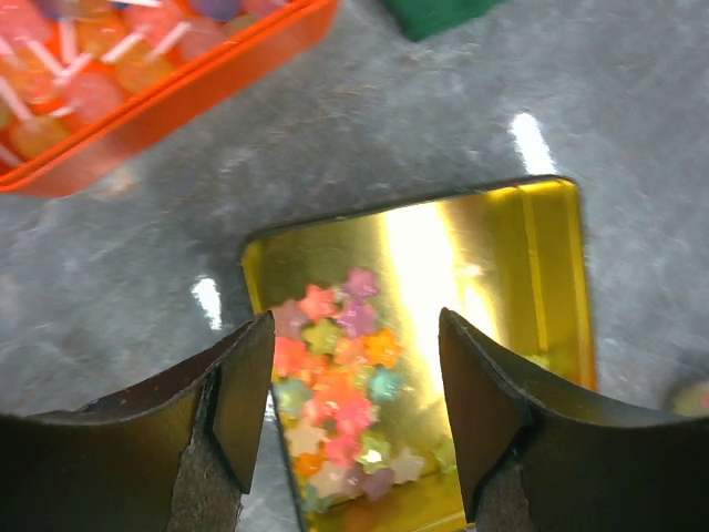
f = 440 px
Q1. What distance separates the spot at (60, 195) from the camera? [metres] Leave out the unit.
A1. 0.205

Q2. What distance separates the spot at (381, 279) from the camera? [metres] Leave out the unit.
A2. 0.248

Q3. What distance separates the spot at (557, 151) from the camera? [metres] Leave out the unit.
A3. 0.271

Q4. What distance separates the spot at (594, 492) from the camera? [metres] Leave out the unit.
A4. 0.055

Q5. What distance separates the spot at (616, 177) from the camera? [metres] Leave out the unit.
A5. 0.283

Q6. What distance separates the spot at (396, 511) from the camera? [metres] Leave out the unit.
A6. 0.248

Q7. Can you tell how far the spot at (547, 365) is from the camera? [metres] Leave out the unit.
A7. 0.271

